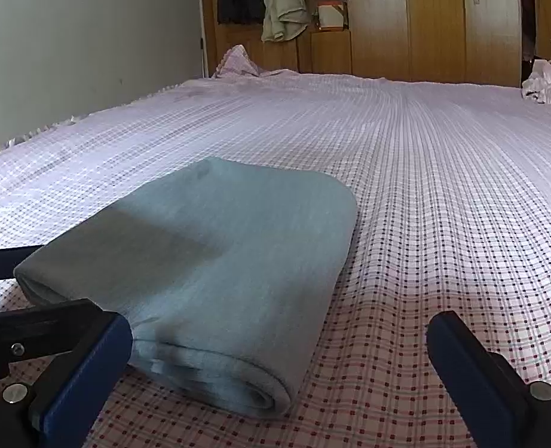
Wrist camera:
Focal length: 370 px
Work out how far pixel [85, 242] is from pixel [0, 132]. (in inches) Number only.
71.9
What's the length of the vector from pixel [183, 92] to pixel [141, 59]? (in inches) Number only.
64.2
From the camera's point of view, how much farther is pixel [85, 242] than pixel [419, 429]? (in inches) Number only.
2.8
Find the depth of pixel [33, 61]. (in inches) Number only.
59.5
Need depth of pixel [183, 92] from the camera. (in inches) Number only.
42.4
